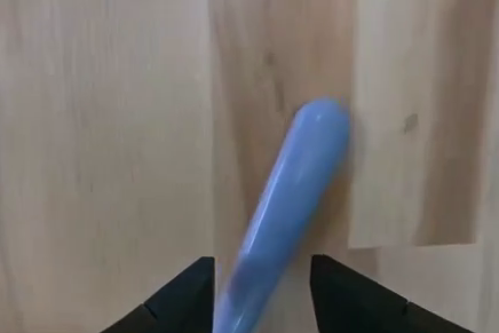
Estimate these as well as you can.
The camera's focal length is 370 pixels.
Prompt: From where this photo was taken, how far away is the purple-handled silver spoon at x=277, y=230 in millimeters? A rough figure will do.
Response: Approx. 114 mm

Prompt: What side-to-side motion aligns the claw with the purple-handled silver spoon at x=277, y=230 in millimeters? A rough figure will do.
Response: Right: 3 mm

Prompt: Should the arm shift up or down, in the image from its camera, to be aimed at the purple-handled silver spoon at x=277, y=230?
Response: Up

